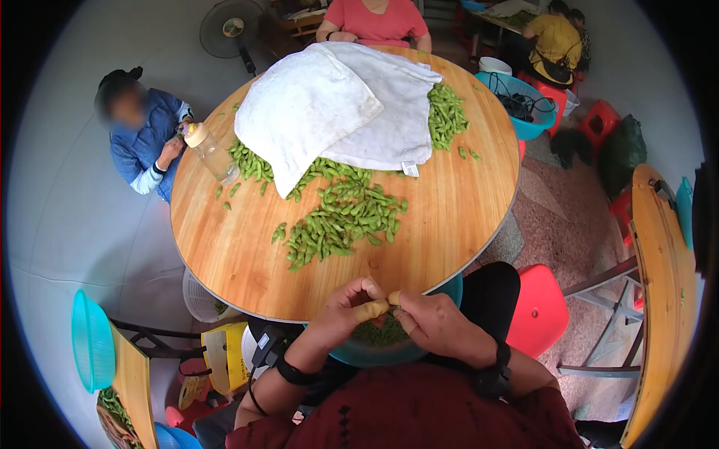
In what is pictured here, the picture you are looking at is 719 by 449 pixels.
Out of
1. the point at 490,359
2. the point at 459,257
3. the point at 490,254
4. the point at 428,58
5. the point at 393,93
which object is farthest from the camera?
the point at 490,254

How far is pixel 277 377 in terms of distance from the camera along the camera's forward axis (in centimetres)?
26.3

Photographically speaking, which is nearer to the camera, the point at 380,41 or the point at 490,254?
the point at 380,41

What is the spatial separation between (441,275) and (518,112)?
88.3 cm

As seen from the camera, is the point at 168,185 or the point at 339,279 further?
the point at 168,185

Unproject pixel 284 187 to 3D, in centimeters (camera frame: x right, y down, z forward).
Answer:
(-16.2, -7.3, 48.3)

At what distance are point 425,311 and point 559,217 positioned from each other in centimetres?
153.2

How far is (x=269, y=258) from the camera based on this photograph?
441 millimetres

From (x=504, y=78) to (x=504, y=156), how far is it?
0.660 m

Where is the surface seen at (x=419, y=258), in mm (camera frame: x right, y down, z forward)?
(110, 68, 401)

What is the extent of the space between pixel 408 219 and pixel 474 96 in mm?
511

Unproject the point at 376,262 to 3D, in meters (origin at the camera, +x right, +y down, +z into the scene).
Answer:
(0.032, 0.076, 0.409)

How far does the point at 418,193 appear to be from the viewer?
1.511 feet

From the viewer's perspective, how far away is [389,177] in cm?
48.9

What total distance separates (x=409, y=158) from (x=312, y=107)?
0.735ft

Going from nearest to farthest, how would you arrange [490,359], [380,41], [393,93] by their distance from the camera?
[490,359], [393,93], [380,41]

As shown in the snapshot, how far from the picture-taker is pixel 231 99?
0.818 metres

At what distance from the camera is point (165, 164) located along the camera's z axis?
658mm

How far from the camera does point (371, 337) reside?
58.2 centimetres

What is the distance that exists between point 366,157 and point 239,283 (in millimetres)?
369

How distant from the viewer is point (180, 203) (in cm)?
56.6

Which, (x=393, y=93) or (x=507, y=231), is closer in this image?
(x=393, y=93)

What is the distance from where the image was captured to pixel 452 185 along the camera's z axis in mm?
459
